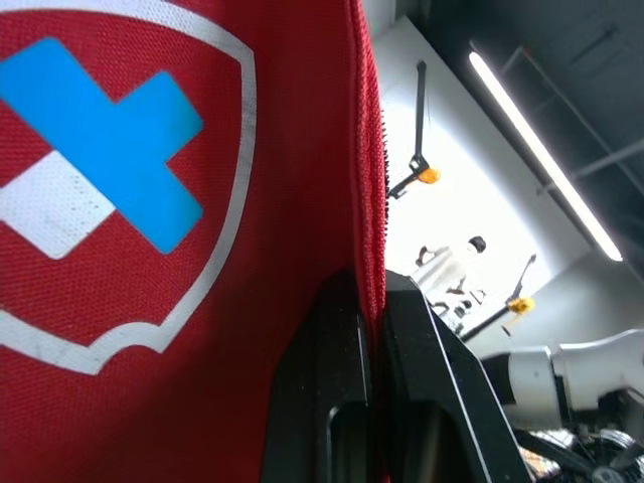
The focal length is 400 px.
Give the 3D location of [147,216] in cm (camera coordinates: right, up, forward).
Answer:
(-3.9, 0.6, 8.7)

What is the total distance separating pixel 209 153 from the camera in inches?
3.82

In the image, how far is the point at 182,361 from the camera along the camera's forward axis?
0.303 feet

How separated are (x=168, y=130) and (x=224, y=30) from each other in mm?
31

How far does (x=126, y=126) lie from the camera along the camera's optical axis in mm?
86

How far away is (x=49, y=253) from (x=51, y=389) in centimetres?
2.8

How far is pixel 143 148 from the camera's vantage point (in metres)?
0.088

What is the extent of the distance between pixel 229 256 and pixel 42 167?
4.3cm

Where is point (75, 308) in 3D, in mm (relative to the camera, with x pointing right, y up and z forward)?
(-50, -14, 80)

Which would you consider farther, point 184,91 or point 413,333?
point 184,91

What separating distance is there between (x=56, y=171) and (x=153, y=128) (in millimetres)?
22

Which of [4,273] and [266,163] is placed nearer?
[4,273]

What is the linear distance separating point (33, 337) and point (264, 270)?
50mm

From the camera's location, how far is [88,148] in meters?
0.082

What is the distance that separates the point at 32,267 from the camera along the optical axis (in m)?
0.075

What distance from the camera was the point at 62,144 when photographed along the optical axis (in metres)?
0.080

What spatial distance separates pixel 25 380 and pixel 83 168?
0.143 ft

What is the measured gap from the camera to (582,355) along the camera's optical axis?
0.994ft

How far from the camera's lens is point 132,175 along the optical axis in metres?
0.086

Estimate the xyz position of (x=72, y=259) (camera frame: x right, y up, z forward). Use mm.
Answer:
(-51, -3, 79)
